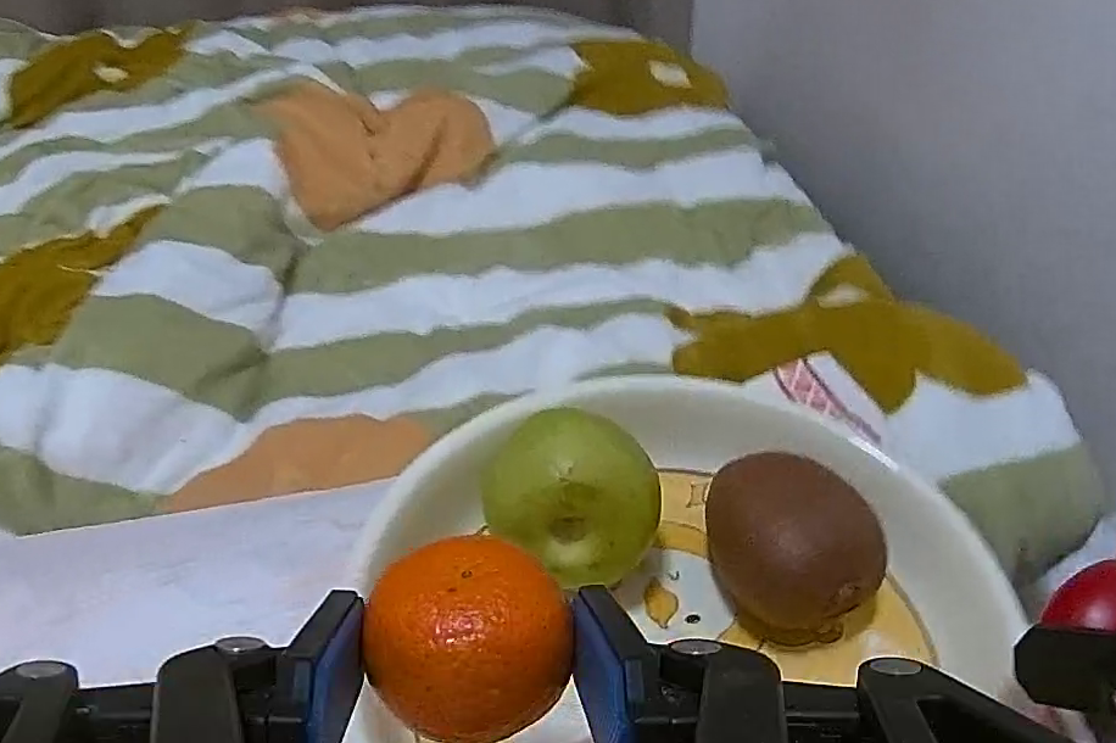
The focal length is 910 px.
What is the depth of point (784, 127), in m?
1.071
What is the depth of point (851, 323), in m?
0.524
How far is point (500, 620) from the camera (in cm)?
13.7
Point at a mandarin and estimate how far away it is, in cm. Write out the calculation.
Position in the image: (468, 631)
Edges: (378, 692), (557, 586)
Apparent span = sqrt((557 - 378)**2 + (692 - 586)**2) = 208 px
Physical span ~ 3.3 cm
Depth = focal length * physical span / apparent span = 910 * 3.3 / 208 = 14.4 cm
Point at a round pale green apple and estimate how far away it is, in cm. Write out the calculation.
Position in the image: (569, 489)
Edges: (505, 440), (646, 549)
Apparent span = sqrt((646 - 505)**2 + (549 - 440)**2) = 178 px
Physical span ~ 5.0 cm
Depth = focal length * physical span / apparent span = 910 * 5.0 / 178 = 25.6 cm
